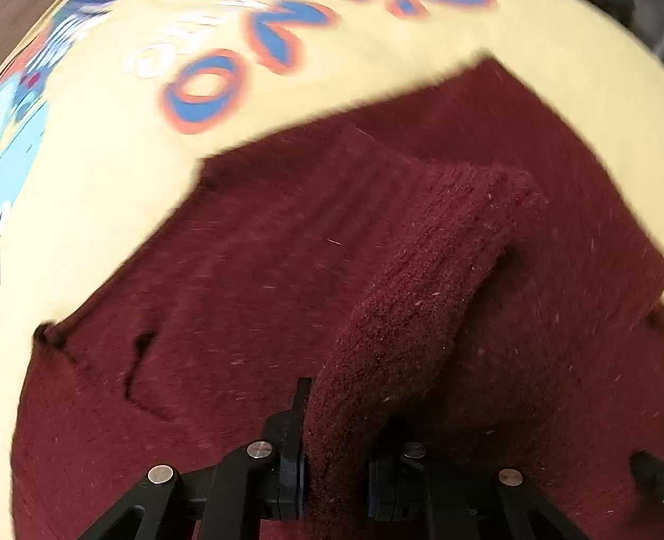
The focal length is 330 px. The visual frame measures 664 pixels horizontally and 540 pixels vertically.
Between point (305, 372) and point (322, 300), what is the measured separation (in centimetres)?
2.6

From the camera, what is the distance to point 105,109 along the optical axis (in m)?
0.213

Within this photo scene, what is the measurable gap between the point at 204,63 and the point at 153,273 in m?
0.164

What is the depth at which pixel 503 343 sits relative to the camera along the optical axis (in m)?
0.093

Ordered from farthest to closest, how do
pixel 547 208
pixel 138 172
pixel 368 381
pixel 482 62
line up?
pixel 138 172 → pixel 482 62 → pixel 547 208 → pixel 368 381

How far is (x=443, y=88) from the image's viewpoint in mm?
133

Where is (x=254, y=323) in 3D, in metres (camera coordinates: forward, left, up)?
(0.118, 0.029, -0.020)

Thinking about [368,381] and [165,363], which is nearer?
[368,381]

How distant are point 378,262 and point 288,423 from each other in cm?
6.1

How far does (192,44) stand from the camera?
20.9cm

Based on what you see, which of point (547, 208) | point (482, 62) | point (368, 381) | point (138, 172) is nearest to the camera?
point (368, 381)

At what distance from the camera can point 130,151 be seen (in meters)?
0.177

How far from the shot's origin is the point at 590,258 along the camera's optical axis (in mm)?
97

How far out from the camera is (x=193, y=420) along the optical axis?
0.112m

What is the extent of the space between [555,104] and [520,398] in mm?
156

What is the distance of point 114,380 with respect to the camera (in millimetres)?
124

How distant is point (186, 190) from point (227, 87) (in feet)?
0.251

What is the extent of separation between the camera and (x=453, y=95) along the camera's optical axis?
0.130 metres

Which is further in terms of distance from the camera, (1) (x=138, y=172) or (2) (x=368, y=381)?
(1) (x=138, y=172)

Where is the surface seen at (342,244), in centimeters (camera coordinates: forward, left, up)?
(11.8, -0.4, 0.9)

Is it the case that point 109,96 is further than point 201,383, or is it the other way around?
point 109,96

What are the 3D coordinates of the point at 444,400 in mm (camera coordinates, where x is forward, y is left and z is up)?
(91, -35, -40)

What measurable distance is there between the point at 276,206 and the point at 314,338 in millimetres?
58
